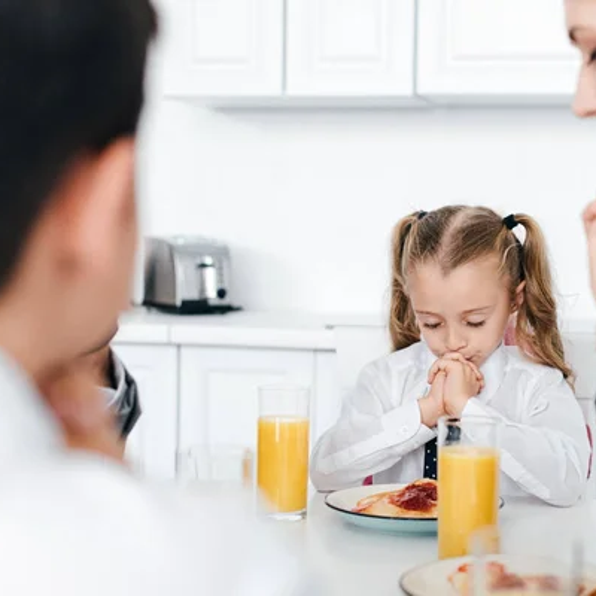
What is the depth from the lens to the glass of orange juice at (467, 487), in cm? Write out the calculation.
Edges: (466, 416), (466, 555)
Physical size parallel to the image plane: about 16.0 cm
Size in the image = 555 - 416 = 139 px
Focal length: about 1080 px
Distance from the camera = focal length * physical size / size in the image = 1080 * 16.0 / 139 = 124.3 cm
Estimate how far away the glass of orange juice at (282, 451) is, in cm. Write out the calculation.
Edges: (282, 384), (282, 518)
Physical size parallel to the image plane: about 17.5 cm
Size in the image = 518 - 384 = 134 px
Distance from the camera = focal length * physical size / size in the image = 1080 * 17.5 / 134 = 141.0 cm
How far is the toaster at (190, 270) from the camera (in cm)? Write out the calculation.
Edges: (143, 275), (229, 275)
Physical size parallel to the image plane: about 25.8 cm
Size in the image = 229 - 143 = 86 px
Distance from the camera = focal length * physical size / size in the image = 1080 * 25.8 / 86 = 324.0 cm
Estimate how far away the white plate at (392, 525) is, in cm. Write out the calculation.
Edges: (333, 510), (435, 517)
Physical size parallel to the image plane: about 12.2 cm
Size in the image = sqrt((435 - 333)^2 + (517 - 510)^2) = 102 px
Distance from the camera = focal length * physical size / size in the image = 1080 * 12.2 / 102 = 129.2 cm
